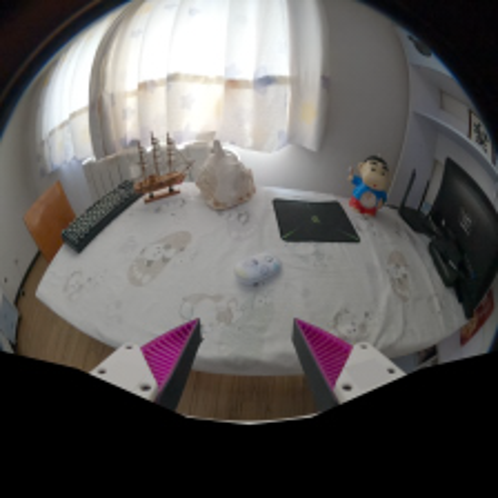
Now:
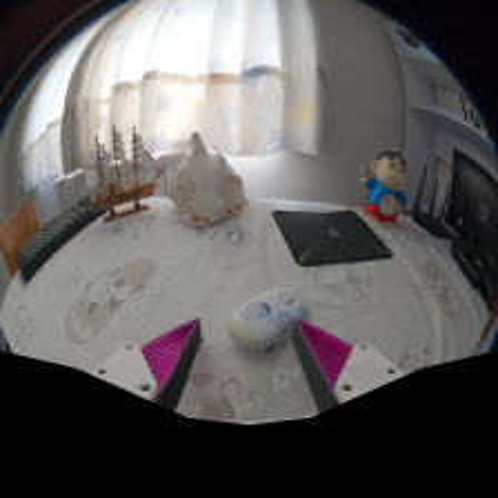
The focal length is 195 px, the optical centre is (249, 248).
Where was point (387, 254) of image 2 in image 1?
[355, 239]
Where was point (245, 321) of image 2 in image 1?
[243, 267]
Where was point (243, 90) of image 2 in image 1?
[255, 95]
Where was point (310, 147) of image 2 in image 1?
[311, 145]
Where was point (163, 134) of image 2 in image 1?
[187, 128]
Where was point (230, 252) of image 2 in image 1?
[239, 229]
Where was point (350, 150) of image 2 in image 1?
[348, 146]
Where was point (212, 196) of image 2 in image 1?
[229, 189]
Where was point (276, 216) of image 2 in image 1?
[275, 203]
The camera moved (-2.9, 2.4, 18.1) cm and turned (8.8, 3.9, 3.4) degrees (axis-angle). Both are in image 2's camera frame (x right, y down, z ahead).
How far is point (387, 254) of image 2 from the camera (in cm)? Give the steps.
Same point in image 1: (355, 239)
Lens distortion: too large to triangulate
Depth: about 34.9 cm
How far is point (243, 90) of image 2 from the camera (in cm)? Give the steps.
Same point in image 1: (255, 95)
Lens distortion: too large to triangulate
Depth: about 45.9 cm
